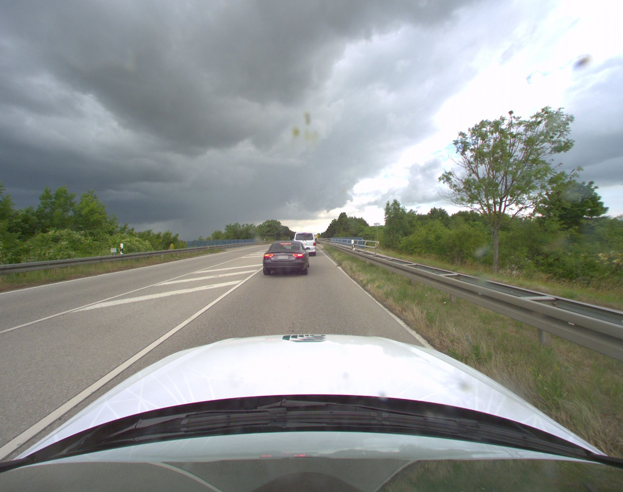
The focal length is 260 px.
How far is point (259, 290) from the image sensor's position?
25.4 feet

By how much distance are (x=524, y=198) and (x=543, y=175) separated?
1.39m

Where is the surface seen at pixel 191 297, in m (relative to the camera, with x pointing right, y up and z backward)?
(-3.15, -1.32, -6.81)

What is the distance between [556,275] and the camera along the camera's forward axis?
1028 centimetres

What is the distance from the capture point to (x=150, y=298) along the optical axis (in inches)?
263

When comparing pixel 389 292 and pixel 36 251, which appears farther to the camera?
pixel 36 251

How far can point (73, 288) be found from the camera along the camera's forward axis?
8.14 meters

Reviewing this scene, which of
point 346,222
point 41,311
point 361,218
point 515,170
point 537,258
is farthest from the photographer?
point 361,218

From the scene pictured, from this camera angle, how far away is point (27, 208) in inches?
604

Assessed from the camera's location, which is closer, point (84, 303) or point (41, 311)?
point (41, 311)

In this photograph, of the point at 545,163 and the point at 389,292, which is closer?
the point at 389,292

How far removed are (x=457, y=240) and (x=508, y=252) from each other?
2919 millimetres

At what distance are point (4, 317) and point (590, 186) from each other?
49500 millimetres

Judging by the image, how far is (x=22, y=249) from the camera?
1128cm

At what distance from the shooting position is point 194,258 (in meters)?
20.3

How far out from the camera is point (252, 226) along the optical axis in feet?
202

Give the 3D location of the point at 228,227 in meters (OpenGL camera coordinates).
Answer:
(-18.23, 4.08, -56.23)

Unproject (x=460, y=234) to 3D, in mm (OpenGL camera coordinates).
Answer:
(7811, 644, -14197)

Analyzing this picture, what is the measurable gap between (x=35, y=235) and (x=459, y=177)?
24.9 m

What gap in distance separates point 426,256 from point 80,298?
17388mm

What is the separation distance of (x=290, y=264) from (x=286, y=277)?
562 mm

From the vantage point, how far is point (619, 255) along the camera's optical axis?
8.00 m

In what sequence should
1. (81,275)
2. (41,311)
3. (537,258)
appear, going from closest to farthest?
(41,311), (81,275), (537,258)
